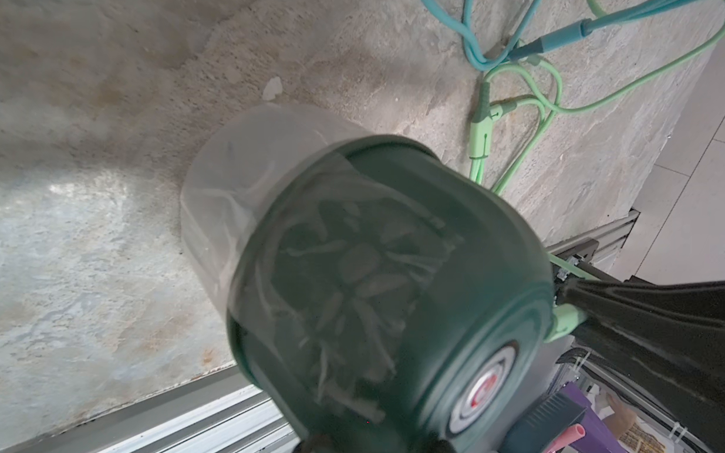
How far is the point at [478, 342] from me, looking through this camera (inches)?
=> 3
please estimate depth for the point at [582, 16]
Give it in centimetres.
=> 27
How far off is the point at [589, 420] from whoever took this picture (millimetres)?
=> 864
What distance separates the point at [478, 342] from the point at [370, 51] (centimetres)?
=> 13
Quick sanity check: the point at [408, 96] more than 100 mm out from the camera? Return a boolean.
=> true
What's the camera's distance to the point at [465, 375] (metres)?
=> 0.08
